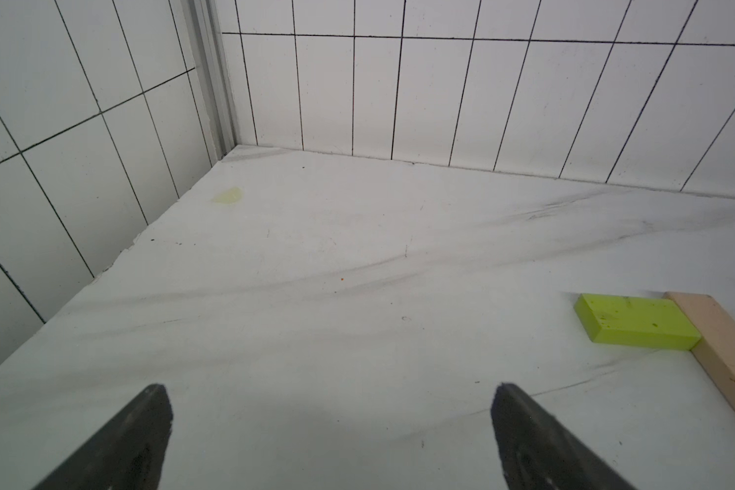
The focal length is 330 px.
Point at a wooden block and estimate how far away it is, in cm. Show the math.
Pixel: (621, 319)
Edges: (635, 345), (639, 298)
Apparent span = sqrt((639 - 635)^2 + (345 - 298)^2) = 47 px
Physical span: about 3.2 cm
Depth = focal length * physical span / apparent span = 330 * 3.2 / 47 = 22.5 cm
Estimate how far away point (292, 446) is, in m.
0.184
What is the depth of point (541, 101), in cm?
37.2
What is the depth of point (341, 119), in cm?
44.9
